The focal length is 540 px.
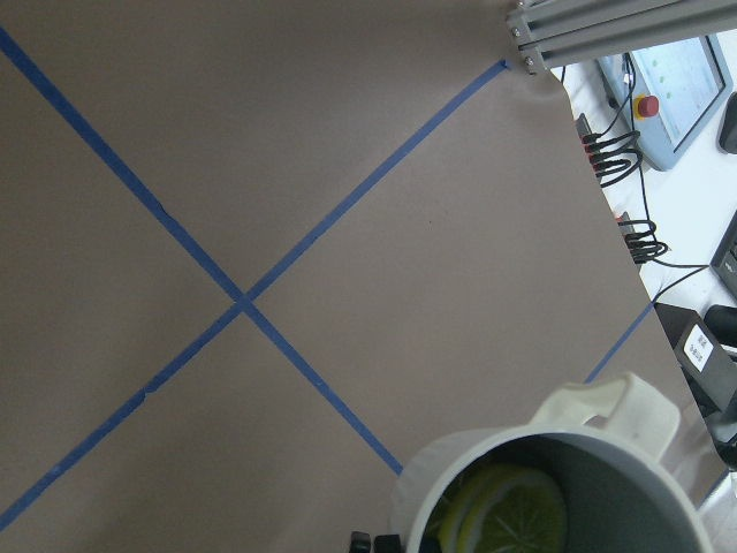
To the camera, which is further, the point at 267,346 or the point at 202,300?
the point at 267,346

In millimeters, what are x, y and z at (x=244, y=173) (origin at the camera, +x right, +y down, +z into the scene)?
(-100, -86, 431)

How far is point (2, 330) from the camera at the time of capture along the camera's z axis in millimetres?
368

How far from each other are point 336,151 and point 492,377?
0.310 m

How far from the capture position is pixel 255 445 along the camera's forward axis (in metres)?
0.474

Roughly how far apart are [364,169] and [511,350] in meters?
0.278

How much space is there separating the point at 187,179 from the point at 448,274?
10.68 inches

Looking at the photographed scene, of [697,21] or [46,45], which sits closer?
[46,45]

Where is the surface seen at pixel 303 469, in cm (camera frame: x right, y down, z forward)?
(-6.1, 17.8, 50.3)

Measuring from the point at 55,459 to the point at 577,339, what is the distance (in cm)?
56.4

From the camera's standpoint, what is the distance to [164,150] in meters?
0.400

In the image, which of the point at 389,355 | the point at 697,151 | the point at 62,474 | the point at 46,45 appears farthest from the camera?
the point at 697,151

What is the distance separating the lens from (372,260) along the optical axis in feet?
1.651

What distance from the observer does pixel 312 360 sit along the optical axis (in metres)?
0.489

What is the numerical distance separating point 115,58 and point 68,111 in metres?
0.050

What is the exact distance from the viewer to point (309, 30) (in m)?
0.439

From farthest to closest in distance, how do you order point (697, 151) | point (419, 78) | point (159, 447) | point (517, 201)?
point (697, 151) > point (517, 201) > point (419, 78) > point (159, 447)

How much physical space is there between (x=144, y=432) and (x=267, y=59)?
1.026 feet

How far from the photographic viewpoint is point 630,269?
693mm

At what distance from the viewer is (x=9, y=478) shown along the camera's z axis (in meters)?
0.385

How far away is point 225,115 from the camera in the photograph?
0.417 metres

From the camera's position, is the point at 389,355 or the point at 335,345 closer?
the point at 335,345

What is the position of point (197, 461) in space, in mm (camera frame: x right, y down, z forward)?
(-144, 153, 451)
